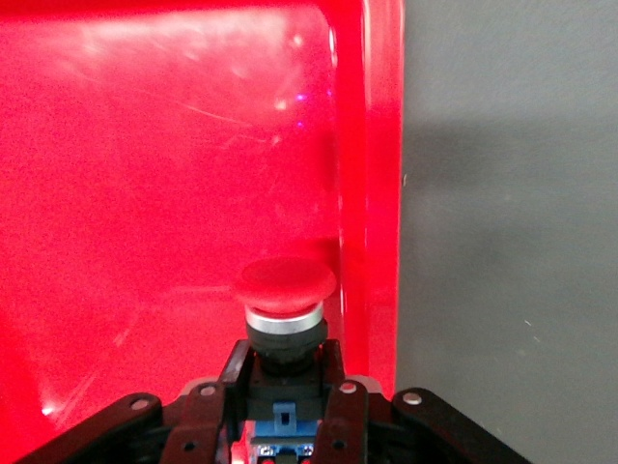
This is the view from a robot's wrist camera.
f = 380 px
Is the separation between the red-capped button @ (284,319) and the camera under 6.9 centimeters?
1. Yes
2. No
2

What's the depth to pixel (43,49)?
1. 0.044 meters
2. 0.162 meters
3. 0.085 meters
2

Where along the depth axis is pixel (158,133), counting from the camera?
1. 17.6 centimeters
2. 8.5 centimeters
1

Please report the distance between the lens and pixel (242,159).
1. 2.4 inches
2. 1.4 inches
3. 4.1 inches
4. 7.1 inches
4

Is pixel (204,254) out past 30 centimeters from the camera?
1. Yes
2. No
2

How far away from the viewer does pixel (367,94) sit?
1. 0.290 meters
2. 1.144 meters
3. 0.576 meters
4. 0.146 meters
4

